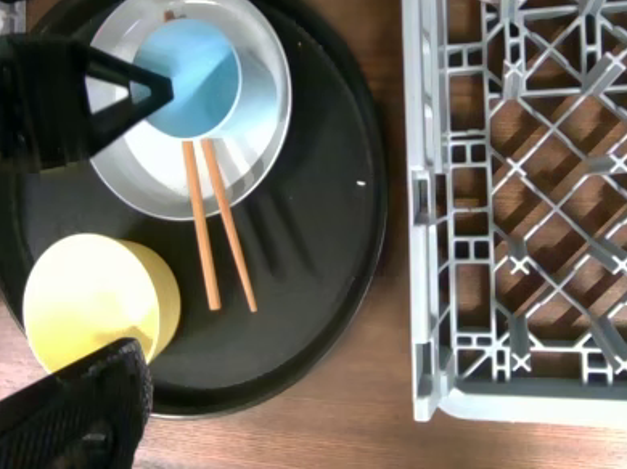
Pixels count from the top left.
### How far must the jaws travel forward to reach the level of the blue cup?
9.8 inches.

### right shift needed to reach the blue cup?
Nope.

